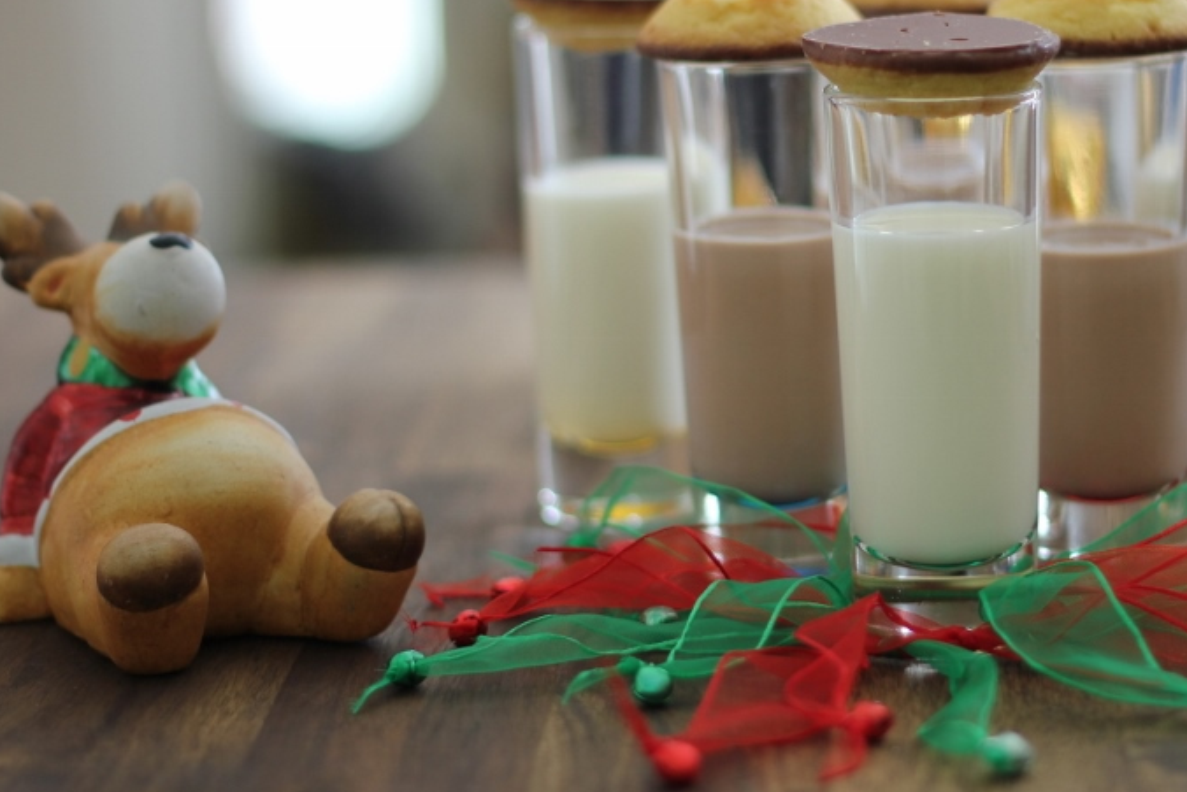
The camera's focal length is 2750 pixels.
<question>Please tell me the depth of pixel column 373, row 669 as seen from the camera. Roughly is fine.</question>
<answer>24 inches</answer>
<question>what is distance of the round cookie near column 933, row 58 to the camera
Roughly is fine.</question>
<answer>22 inches</answer>
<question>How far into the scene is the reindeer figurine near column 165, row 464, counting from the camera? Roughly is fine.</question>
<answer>24 inches</answer>
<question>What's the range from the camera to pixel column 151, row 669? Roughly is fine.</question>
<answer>24 inches</answer>
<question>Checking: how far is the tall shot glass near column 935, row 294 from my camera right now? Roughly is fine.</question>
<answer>23 inches</answer>
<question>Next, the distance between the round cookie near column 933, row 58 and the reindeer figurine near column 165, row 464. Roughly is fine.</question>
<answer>8 inches</answer>
